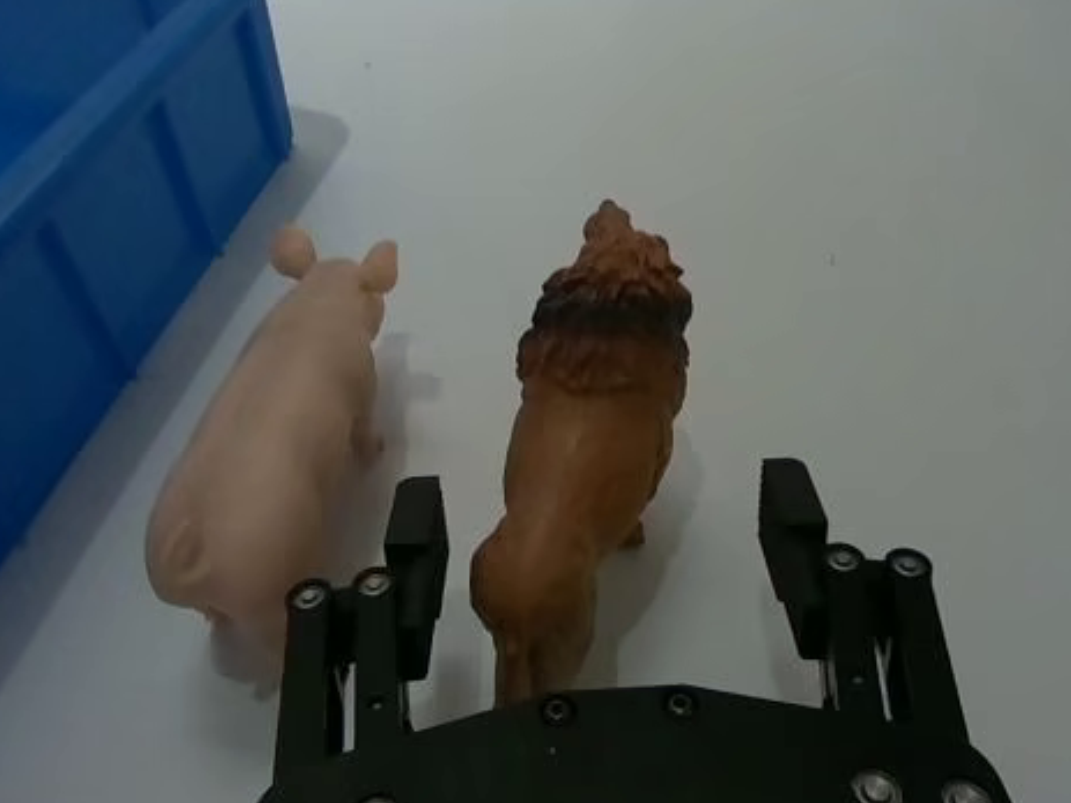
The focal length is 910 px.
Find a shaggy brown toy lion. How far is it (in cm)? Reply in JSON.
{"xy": [604, 352], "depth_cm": 17.0}
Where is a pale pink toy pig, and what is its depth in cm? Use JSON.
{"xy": [239, 521], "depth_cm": 15.8}
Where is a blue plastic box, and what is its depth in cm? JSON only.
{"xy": [95, 144], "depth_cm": 20.2}
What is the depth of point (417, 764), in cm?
10.5
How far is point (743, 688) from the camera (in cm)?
19.0
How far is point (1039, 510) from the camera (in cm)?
22.1
